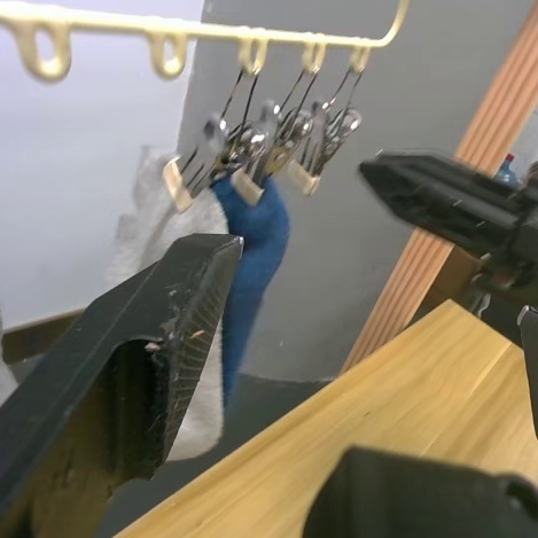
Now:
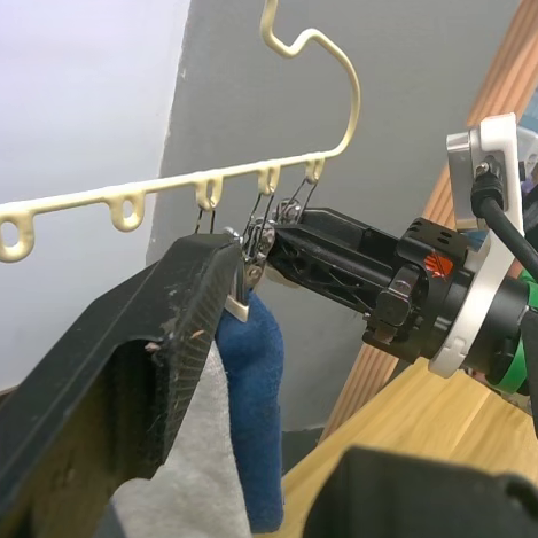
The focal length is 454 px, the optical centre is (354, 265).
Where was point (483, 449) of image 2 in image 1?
[501, 396]
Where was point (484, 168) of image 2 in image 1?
moved
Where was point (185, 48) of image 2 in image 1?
out of view
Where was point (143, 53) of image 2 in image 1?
out of view
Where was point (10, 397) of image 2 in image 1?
on the gripper
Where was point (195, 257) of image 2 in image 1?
on the gripper
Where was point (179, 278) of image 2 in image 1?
on the gripper
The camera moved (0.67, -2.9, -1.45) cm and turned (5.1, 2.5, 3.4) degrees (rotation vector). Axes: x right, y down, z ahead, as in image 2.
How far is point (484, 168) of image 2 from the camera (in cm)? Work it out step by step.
Match in image 1: it moved, so can't triangulate
Depth by eye ≈ 15.6 cm
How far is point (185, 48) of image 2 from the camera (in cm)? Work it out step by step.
Match in image 1: out of view, so can't triangulate
Depth by eye ≈ 70.9 cm
